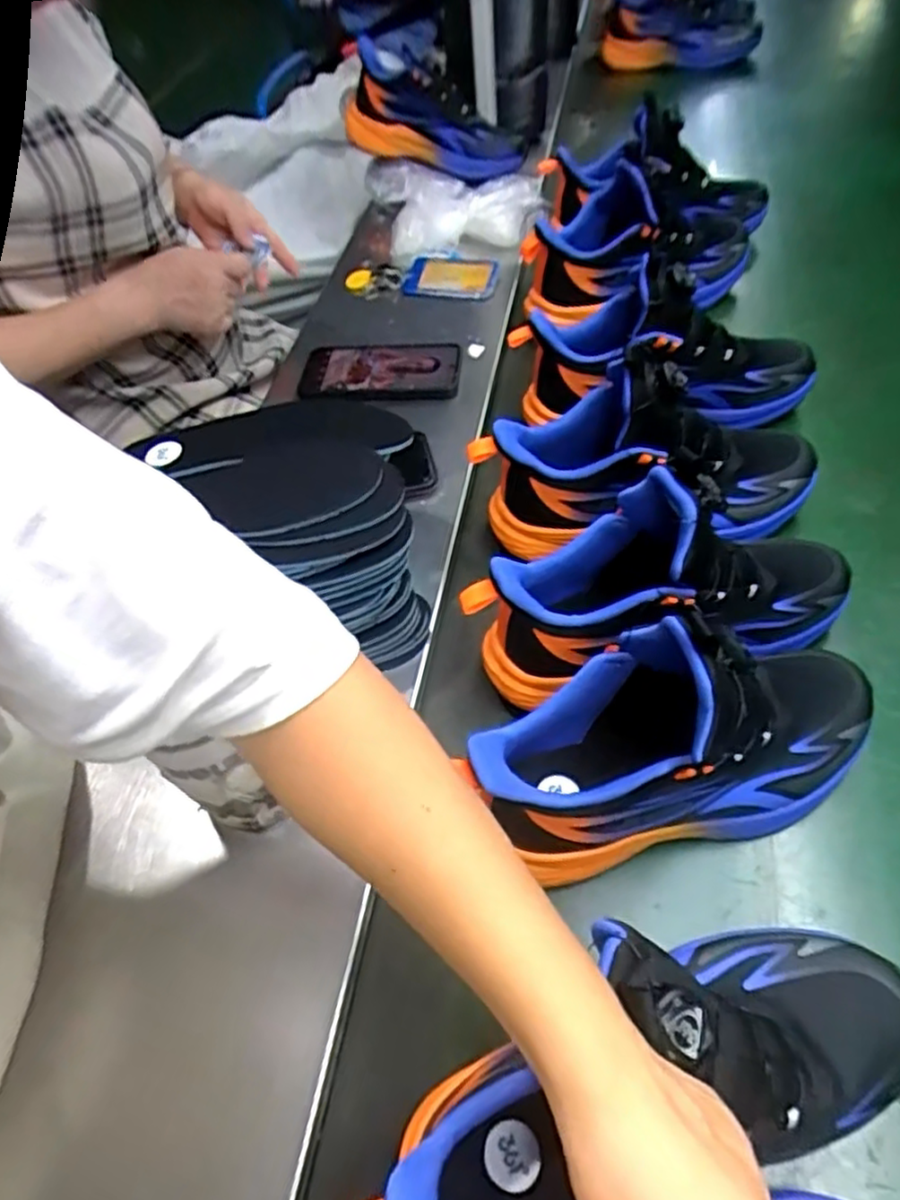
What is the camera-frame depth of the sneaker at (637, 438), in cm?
54.8
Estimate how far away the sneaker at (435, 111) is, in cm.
97.5
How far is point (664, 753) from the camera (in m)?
0.358
